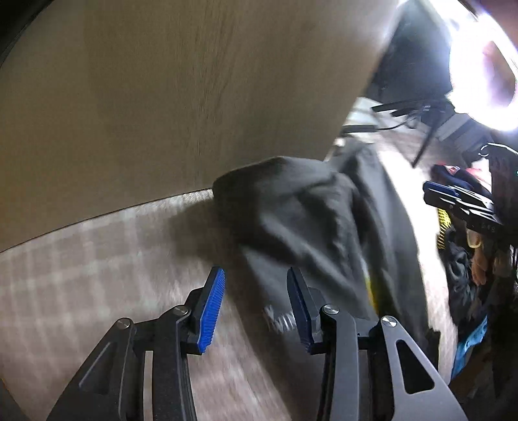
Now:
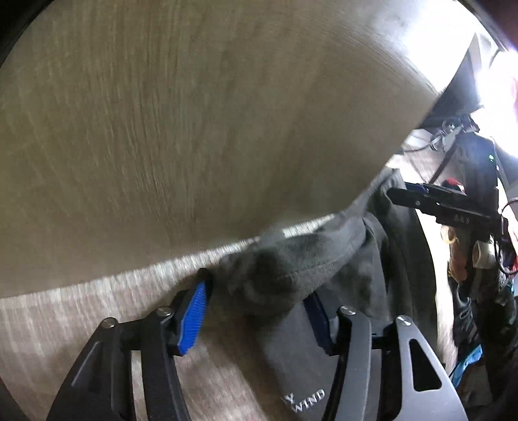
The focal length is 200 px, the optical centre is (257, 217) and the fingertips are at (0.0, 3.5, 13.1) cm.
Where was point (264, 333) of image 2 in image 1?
[247, 249]
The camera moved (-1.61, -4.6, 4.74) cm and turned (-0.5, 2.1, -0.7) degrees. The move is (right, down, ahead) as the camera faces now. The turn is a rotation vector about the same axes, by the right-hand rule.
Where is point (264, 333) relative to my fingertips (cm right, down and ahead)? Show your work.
Match in image 1: (247, 249)
Lens distortion: too large to triangulate
Estimated depth ≈ 12.6 cm
Right of the camera ≈ 0.5 cm
Down from the camera ≈ 8.4 cm
From the fingertips = (right, down, depth) - fingertips = (0.5, 8.4, 12.6) - (0.0, 3.5, 13.1) = (0.5, 4.9, -0.5) cm
Between the fingers? no
